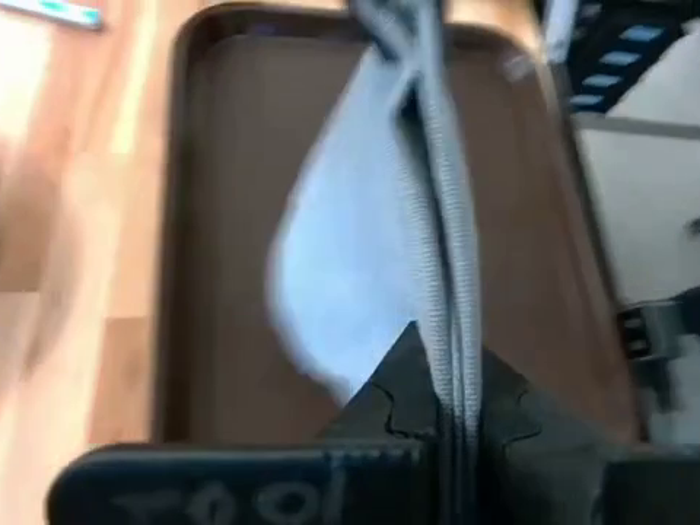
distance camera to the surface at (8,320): 345 mm.
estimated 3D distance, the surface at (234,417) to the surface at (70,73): 324 mm.
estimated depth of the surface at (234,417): 333 mm.
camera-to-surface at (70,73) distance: 426 mm.
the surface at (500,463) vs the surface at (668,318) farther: The surface at (668,318).
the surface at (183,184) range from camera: 386 mm.
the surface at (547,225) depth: 424 mm.
